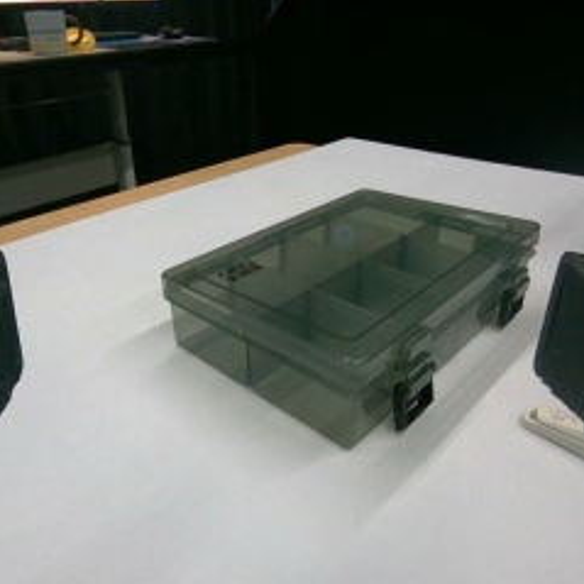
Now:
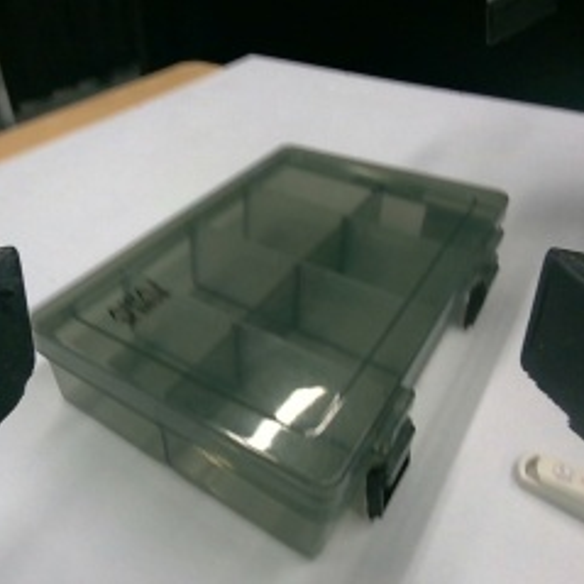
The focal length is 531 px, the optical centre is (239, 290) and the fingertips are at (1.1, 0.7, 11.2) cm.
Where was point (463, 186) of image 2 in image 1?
[501, 217]
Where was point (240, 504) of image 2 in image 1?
[301, 413]
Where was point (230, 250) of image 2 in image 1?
[311, 250]
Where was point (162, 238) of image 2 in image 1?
[261, 239]
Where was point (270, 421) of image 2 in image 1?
[323, 333]
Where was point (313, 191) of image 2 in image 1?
[381, 220]
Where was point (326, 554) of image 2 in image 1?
[359, 448]
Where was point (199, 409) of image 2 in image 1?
[276, 324]
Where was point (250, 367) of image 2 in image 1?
[315, 311]
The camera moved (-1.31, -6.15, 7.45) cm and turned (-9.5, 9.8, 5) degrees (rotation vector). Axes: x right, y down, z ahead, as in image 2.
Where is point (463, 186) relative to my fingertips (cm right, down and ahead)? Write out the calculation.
Match in image 1: (501, 217)
Lens distortion: small
Corrected for the turn = (501, 217) rotated by (9.5, -9.8, -5) degrees = (393, 114)
Disparity in y = 114 - 186 = -72 px
Pixels from centre = 114 - 290 = -176 px
Depth = (focal length * move down - pixels from centre * move ahead) / disparity = (531 * (-6.15) - (-176) * 7.45) / (-72) = (-3265.65 - (-1311.2)) / (-72) = -1954.45 / (-72) = 27.1 cm
Right of the camera = (x - centre x) * depth / focal length = (463 - 239) * 27.1 / 531 = 11.4 cm
Down from the camera = (y - centre y) * depth / focal length = (186 - 290) * 27.1 / 531 = -5.3 cm
Offset = (right, down, depth) - fingertips = (11.4, -5.3, 27.1) - (1.1, 0.7, 11.2) = (10.3, -6.0, 15.9) cm
Would the fingertips close on that exact spot? no
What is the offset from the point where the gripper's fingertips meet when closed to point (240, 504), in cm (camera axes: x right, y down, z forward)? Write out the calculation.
Match in image 1: (301, 413)
Lens distortion: small
Corrected for the turn = (301, 413) rotated by (9.5, -9.8, -5) degrees = (216, 321)
Disparity in y = 321 - 504 = -183 px
Pixels from centre = 321 - 290 = 31 px
Depth = (focal length * move down - pixels from centre * move ahead) / disparity = (531 * (-6.15) - 31 * 7.45) / (-183) = (-3265.65 - 230.95) / (-183) = -3496.6 / (-183) = 19.1 cm
Right of the camera = (x - centre x) * depth / focal length = (240 - 239) * 19.1 / 531 = 0.0 cm
Down from the camera = (y - centre y) * depth / focal length = (504 - 290) * 19.1 / 531 = 7.7 cm
Offset = (right, down, depth) - fingertips = (0.0, 7.7, 19.1) - (1.1, 0.7, 11.2) = (-1.1, 7.0, 7.9) cm
Would the fingertips close on that exact spot? no
